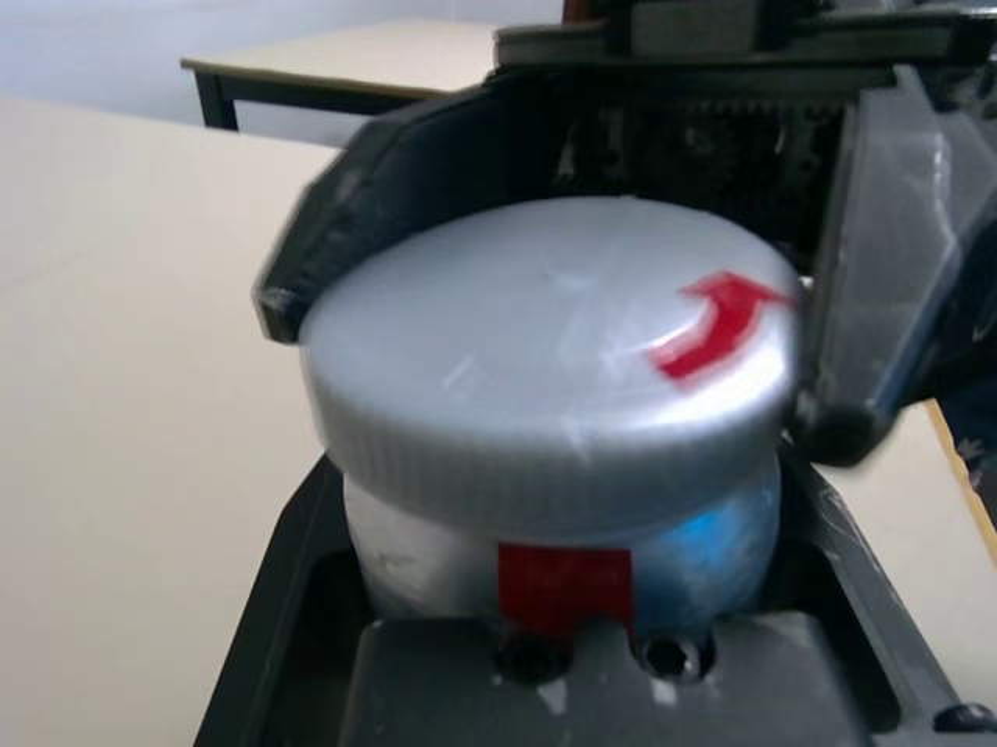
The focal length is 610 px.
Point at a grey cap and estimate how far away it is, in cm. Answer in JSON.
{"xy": [549, 369], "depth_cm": 6.3}
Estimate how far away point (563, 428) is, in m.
0.056
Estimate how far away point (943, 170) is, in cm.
7.1
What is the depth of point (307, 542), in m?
0.079
